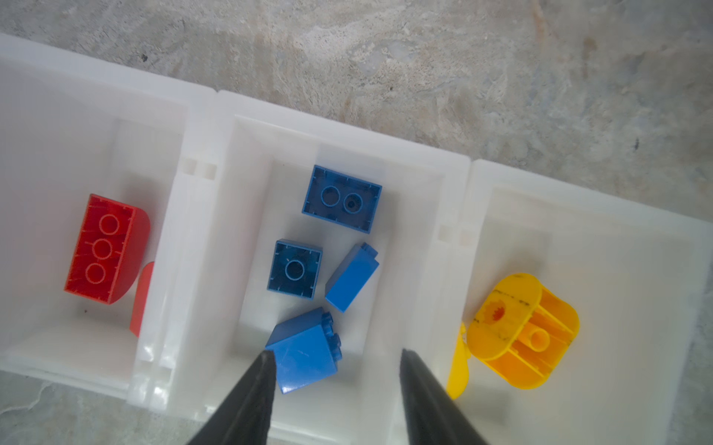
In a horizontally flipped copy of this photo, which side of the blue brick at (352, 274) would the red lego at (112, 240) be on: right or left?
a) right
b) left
a
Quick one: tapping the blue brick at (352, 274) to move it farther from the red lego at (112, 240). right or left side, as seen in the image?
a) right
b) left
b
